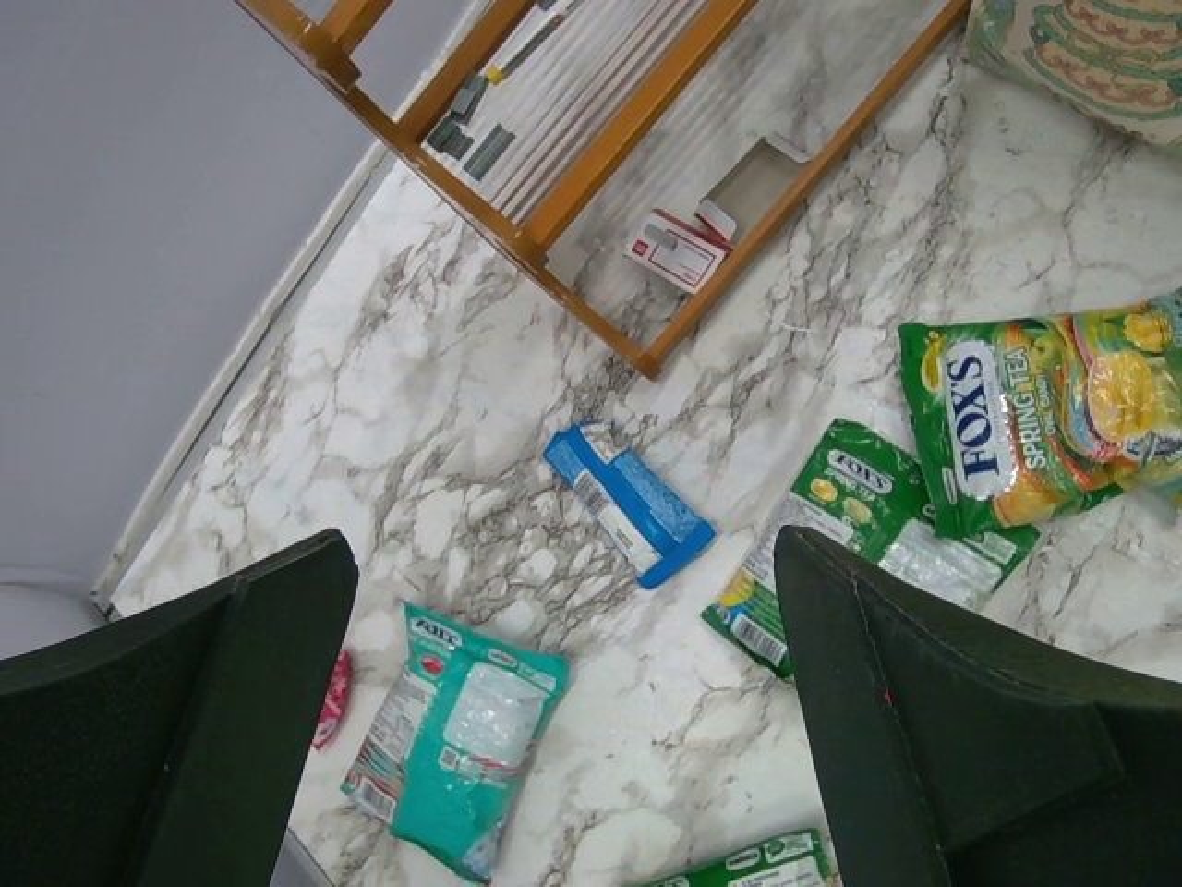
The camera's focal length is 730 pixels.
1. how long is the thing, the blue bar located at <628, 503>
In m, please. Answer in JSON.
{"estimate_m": 0.126}
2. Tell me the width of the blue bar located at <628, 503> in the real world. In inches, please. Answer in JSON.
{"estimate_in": 2.1}
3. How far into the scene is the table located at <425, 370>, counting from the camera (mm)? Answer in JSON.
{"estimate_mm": 602}
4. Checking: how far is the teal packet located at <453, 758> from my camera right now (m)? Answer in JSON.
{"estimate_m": 0.485}
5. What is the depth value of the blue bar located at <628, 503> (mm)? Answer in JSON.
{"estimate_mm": 496}
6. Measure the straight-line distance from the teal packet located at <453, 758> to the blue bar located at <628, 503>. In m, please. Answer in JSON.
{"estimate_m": 0.208}
